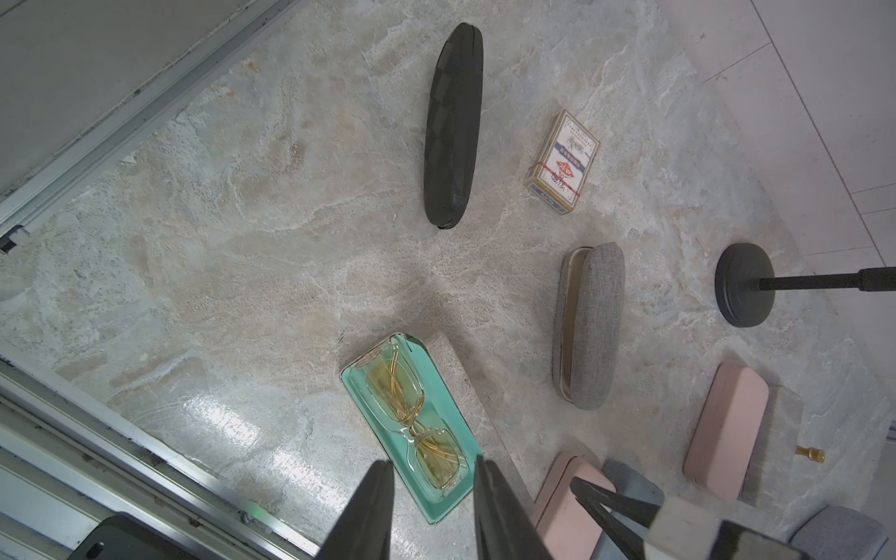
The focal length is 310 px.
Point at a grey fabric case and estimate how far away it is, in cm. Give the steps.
Position in the image: (590, 325)
Endpoints: (577, 407), (595, 246)
Apparent size = √((595 - 577)² + (407 - 246)²) = 162 px
Physical size ≈ 15.6 cm
Distance from the camera = focal length · physical size / apparent size = 310 · 15.6 / 162 = 29.9 cm
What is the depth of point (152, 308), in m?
0.232
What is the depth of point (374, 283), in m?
0.287
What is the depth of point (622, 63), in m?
0.393
